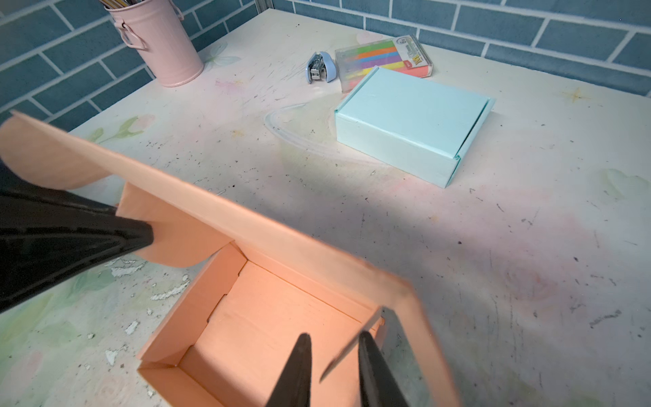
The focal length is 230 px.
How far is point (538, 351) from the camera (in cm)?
17.8
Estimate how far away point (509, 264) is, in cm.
21.2
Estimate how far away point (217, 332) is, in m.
0.209
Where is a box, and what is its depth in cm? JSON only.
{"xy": [410, 120], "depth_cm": 25.7}
